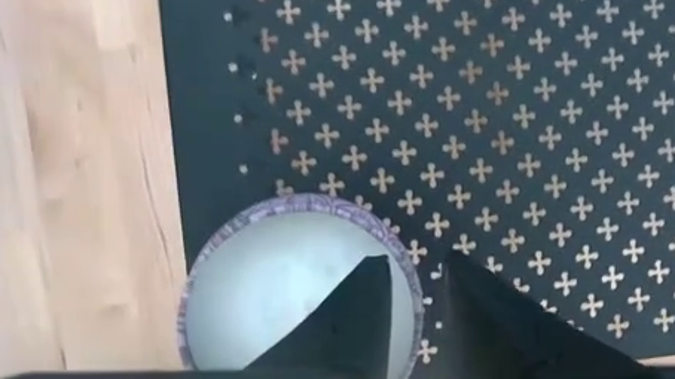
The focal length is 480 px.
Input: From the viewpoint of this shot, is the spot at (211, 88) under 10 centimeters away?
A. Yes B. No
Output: B
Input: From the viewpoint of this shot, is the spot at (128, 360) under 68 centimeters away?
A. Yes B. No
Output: A
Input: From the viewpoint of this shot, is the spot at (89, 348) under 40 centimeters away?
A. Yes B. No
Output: A
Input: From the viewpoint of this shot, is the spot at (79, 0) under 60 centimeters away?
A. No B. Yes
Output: B
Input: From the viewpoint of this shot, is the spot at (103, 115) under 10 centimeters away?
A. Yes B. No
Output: B
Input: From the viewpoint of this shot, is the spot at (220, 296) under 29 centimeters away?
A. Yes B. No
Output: A
